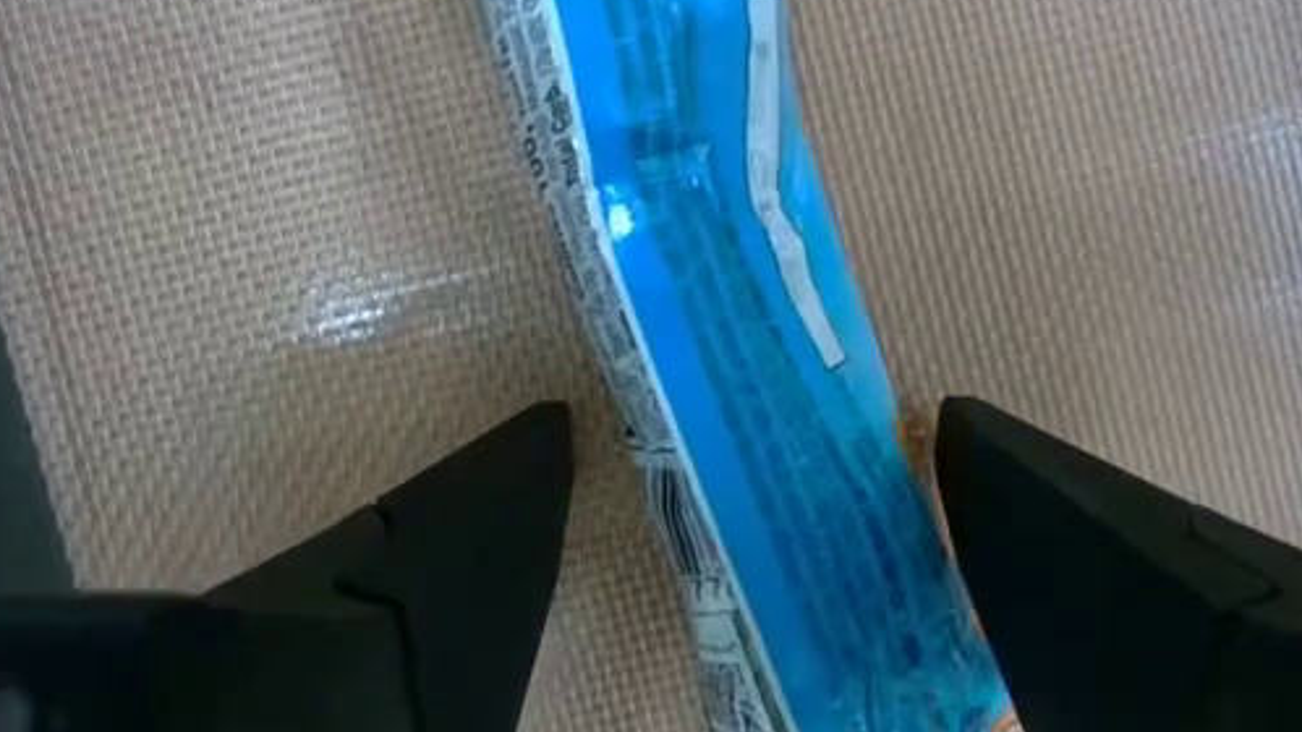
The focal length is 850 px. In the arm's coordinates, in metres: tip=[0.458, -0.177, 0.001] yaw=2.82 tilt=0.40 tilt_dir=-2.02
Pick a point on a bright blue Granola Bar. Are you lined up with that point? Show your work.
Bright blue Granola Bar: at (691, 260)
Going straight down, the gripper lands at: (761, 441)
Gap right in the image ≈ -0.009 m
Gap up in the image ≈ 0.022 m
Image right, in the arm's axes = (cos(yaw), sin(yaw)) = (cos(2.82), sin(2.82)) = (-0.949, 0.316)
Image up, in the arm's axes = (-sin(yaw), cos(yaw)) = (-0.316, -0.949)
Move = gap right * image right + gap up * image up = -0.009 * (-0.949, 0.316) + 0.022 * (-0.316, -0.949) = (0.002, -0.024) m
New position = tip + move = (0.458, -0.177) + (0.002, -0.024) = (0.460, -0.201) m
Length of the move = sqrt(0.002^2 + (-0.024)^2) = 0.024 m
Lined up (within 0.02 m)? 0.024 >= 0.02, so no
